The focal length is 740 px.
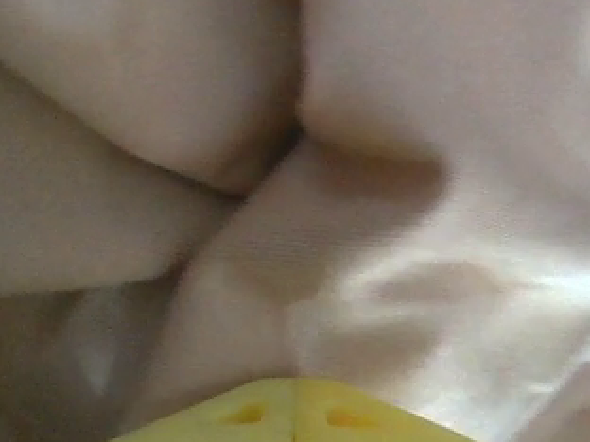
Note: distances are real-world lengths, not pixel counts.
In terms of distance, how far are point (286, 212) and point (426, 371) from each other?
0.098 ft

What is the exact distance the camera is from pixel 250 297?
9.4cm

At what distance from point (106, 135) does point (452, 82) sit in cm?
5.0

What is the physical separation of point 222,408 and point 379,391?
0.027 m

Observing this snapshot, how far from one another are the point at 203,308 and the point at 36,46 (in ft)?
0.132

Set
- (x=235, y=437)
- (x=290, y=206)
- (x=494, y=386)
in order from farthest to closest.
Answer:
(x=494, y=386) → (x=290, y=206) → (x=235, y=437)

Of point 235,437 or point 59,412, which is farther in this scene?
point 59,412

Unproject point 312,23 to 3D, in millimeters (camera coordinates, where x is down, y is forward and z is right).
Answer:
(-26, 94, 2)

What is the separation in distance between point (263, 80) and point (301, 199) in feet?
0.074

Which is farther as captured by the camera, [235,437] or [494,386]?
[494,386]

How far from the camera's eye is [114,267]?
11.0 cm

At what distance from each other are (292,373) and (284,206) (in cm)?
2.1

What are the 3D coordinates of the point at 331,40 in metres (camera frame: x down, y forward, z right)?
(-0.023, 0.093, 0.005)

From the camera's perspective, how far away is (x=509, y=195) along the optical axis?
100 millimetres

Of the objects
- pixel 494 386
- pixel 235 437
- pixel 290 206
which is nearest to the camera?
pixel 235 437

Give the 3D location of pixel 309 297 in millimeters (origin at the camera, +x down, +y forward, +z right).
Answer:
(9, 93, 2)

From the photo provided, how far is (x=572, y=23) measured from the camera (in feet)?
0.355

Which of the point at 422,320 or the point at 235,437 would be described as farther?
the point at 422,320

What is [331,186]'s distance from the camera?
9.9 centimetres

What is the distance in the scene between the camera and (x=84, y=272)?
0.358 feet

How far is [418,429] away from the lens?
79 millimetres

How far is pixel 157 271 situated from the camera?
0.113 meters

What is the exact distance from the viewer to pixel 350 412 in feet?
0.273
